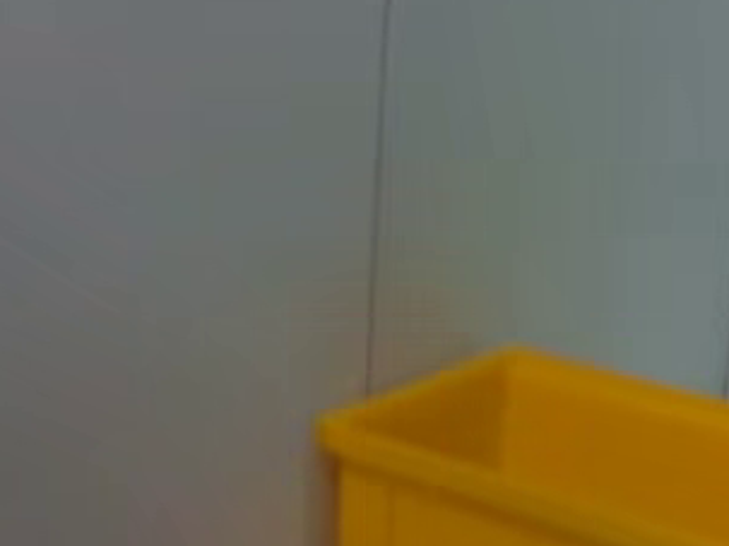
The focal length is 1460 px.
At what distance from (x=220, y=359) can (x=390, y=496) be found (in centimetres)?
8.7

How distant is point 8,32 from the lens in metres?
0.404

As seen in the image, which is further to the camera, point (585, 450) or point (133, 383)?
point (585, 450)

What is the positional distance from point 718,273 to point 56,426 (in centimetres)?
52.6

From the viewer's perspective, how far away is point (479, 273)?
63.6cm

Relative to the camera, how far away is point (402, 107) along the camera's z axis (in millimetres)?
564

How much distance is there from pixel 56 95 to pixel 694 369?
1.775ft

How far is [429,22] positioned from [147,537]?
0.733 feet

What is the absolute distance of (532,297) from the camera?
2.233 feet

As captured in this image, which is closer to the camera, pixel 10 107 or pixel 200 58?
pixel 10 107

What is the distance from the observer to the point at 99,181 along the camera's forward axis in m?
0.441

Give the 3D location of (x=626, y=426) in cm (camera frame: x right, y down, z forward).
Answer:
(11.0, 6.5, 61.3)

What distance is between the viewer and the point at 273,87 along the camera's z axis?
1.635 ft

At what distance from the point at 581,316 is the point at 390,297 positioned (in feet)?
0.579

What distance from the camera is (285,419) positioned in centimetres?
53.7

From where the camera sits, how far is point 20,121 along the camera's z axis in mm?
412

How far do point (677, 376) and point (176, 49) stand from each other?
0.477 metres

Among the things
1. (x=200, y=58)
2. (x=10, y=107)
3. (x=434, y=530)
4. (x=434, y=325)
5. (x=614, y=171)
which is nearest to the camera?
(x=10, y=107)

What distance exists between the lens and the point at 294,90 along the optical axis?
20.01 inches

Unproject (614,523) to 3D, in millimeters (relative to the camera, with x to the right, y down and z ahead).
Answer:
(82, 82, 477)

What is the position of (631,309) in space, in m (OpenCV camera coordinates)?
(0.142, 0.019, 0.776)

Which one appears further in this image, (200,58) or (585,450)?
(585,450)

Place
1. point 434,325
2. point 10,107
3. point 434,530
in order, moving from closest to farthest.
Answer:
1. point 10,107
2. point 434,530
3. point 434,325
